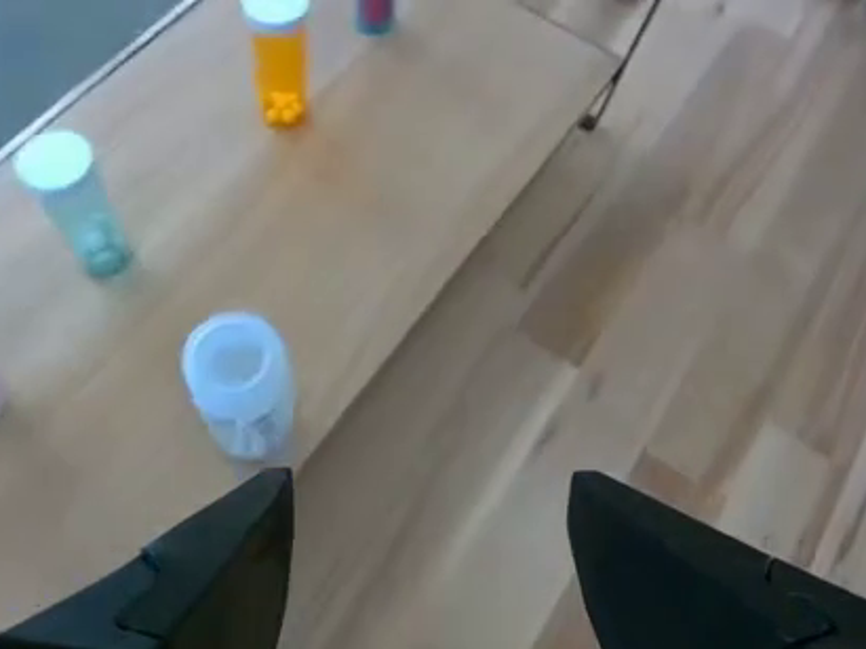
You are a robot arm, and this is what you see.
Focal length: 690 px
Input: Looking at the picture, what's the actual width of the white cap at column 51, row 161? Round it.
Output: 3 centimetres
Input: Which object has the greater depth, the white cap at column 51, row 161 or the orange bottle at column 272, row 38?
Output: The orange bottle
